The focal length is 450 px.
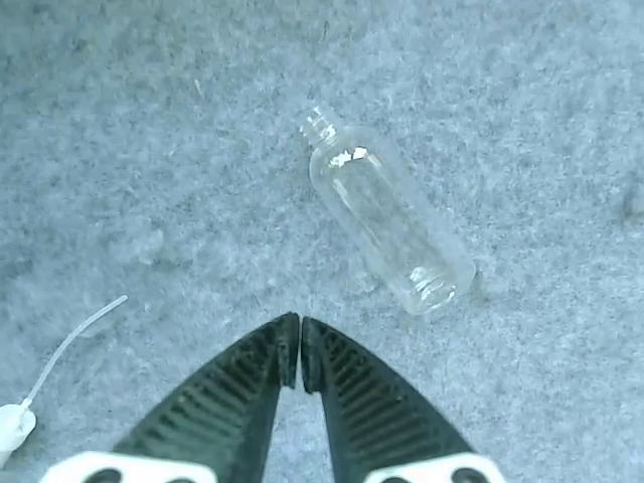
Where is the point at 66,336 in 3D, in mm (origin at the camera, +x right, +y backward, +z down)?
(-158, -269, 56)

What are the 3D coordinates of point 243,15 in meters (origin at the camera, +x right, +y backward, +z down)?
(-0.046, -0.229, -0.114)

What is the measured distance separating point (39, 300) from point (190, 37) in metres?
0.173

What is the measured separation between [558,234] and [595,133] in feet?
0.177

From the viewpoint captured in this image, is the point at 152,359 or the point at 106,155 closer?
the point at 106,155

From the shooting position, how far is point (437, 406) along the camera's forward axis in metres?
0.264

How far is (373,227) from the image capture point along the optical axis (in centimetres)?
24.6

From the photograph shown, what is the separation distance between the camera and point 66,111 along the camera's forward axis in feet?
0.798

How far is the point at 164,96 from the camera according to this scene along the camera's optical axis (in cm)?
23.9

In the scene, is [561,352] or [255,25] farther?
[561,352]

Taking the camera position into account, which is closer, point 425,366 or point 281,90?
point 281,90

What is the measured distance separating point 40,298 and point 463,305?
0.243m

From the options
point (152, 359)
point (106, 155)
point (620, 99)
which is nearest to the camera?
point (620, 99)

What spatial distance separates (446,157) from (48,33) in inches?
8.56

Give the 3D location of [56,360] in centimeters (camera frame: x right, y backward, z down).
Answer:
(-16.6, -27.2, 7.1)

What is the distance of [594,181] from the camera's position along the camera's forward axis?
9.23 inches

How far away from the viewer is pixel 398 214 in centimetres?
24.3

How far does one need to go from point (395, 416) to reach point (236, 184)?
0.593 feet

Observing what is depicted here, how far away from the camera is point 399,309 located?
25.4cm

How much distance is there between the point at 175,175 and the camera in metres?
0.246

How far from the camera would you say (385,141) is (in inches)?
9.32

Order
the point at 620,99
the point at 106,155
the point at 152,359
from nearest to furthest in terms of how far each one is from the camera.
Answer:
the point at 620,99 < the point at 106,155 < the point at 152,359

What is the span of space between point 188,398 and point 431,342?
187 millimetres
